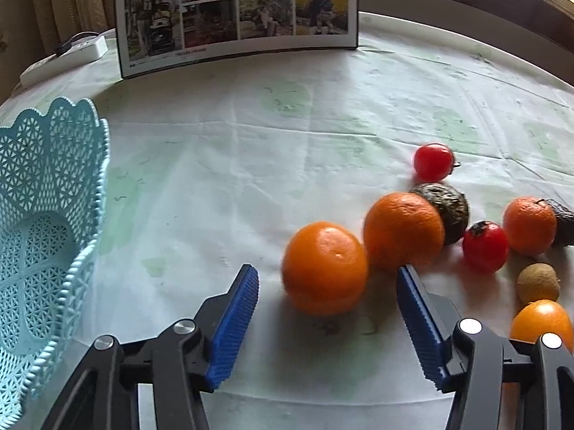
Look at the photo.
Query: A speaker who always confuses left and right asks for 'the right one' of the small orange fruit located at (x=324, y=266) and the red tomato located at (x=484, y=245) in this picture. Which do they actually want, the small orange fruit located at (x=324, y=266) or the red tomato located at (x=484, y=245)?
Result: the small orange fruit
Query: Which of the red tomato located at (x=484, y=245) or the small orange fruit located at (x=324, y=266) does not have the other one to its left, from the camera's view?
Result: the small orange fruit
